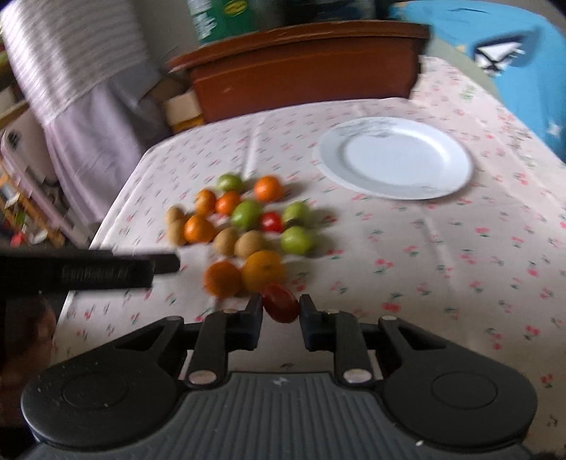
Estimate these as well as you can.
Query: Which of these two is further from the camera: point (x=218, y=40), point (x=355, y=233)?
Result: point (x=218, y=40)
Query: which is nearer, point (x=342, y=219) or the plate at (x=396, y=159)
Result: point (x=342, y=219)
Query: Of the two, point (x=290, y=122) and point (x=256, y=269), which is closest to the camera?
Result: point (x=256, y=269)
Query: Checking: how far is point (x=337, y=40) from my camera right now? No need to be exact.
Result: 356 millimeters
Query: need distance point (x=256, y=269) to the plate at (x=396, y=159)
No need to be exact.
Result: 228 millimeters
